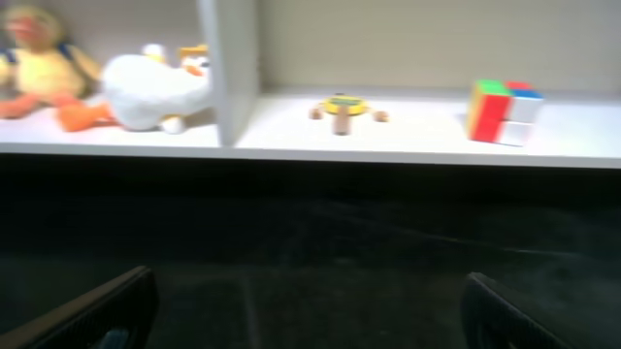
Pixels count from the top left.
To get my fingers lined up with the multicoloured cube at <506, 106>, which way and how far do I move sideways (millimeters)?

right: 180 mm

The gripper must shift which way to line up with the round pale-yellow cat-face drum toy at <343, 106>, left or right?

right

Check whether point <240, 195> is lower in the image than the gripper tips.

nope

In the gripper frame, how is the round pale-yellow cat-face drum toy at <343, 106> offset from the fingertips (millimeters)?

right: 35 mm; down: 29 mm; forward: 294 mm

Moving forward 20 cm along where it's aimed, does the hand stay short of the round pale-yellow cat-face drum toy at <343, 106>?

yep

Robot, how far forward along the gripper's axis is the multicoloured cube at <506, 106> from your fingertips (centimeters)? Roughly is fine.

22 cm

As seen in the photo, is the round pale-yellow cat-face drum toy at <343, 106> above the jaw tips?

yep

